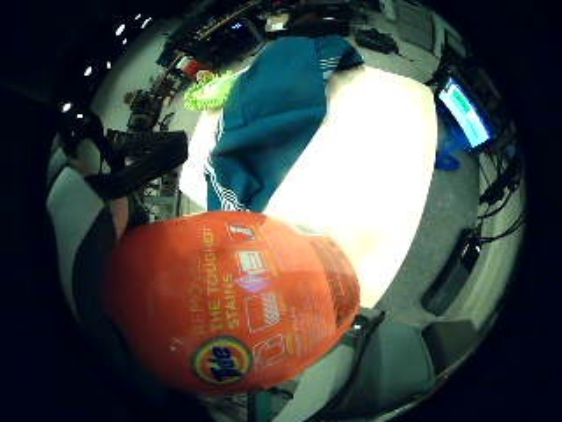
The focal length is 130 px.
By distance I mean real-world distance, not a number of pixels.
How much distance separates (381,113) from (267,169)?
0.679 feet

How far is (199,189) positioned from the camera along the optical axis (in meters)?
0.325

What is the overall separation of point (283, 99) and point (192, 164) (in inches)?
13.39

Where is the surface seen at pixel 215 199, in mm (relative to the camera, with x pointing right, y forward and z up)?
(-146, 257, 8)

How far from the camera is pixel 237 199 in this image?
0.709ft

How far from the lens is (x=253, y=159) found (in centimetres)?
22.0

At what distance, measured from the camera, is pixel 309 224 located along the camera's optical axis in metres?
0.197

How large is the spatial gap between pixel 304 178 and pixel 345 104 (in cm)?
14.1

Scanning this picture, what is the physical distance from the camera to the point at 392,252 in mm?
143

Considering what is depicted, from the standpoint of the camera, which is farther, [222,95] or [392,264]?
[222,95]

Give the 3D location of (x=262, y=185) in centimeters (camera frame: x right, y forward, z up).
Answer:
(-3.9, 22.3, 3.0)

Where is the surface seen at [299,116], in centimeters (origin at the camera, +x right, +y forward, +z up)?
(2.2, 18.3, 13.4)

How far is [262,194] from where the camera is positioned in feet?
0.735

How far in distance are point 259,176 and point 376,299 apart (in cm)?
27.9

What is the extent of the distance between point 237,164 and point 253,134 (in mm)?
56

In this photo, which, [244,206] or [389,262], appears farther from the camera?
[244,206]

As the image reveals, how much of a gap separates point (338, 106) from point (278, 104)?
10.0cm

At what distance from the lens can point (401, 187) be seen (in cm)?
14.1

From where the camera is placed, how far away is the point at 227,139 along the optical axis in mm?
206

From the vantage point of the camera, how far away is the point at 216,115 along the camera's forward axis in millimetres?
309

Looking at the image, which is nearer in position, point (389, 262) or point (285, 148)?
point (389, 262)
